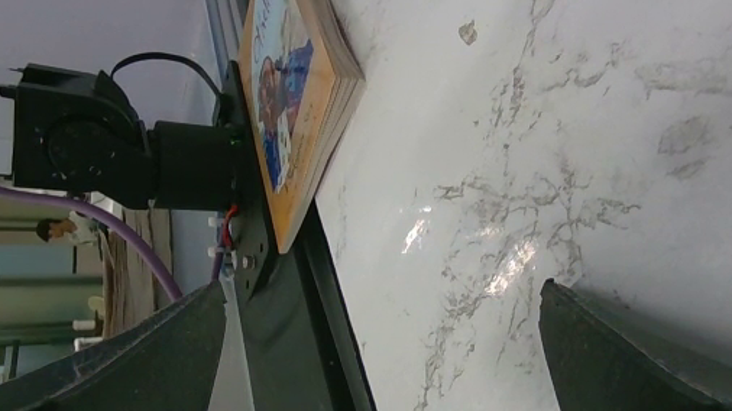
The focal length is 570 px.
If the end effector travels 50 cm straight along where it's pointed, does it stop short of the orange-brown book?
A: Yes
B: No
B
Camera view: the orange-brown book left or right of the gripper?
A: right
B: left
B
